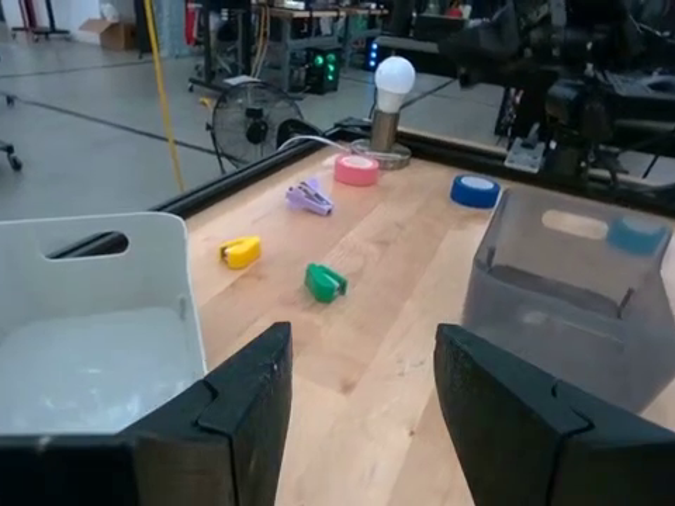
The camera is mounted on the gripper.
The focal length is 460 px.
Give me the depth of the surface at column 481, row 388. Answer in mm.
82 mm.
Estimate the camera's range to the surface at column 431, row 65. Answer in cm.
104.9 cm.
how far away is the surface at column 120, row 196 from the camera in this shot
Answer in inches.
97.6 in.
